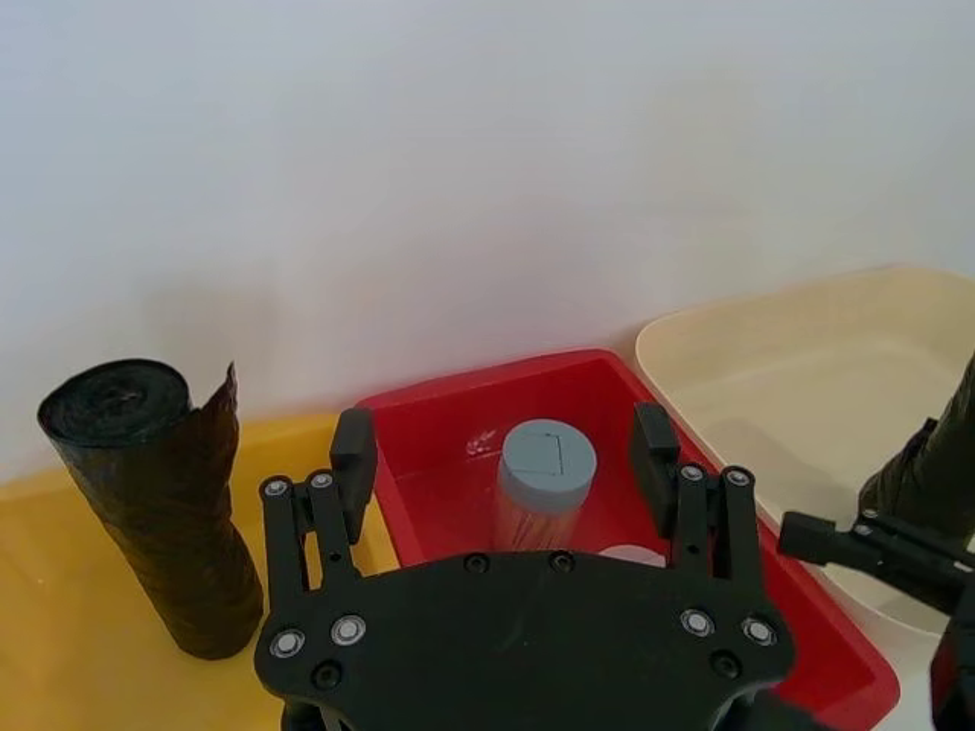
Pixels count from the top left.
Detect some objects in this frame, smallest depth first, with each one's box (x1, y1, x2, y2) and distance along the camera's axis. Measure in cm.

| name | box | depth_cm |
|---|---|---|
| black plastic bag roll | [38, 359, 264, 659] | 20.6 |
| yellow plastic tray | [0, 416, 398, 731] | 30.2 |
| clear toothpick container | [494, 419, 597, 551] | 31.0 |
| red plastic tray | [361, 350, 899, 731] | 39.1 |
| beige plastic tray | [637, 267, 975, 672] | 49.9 |

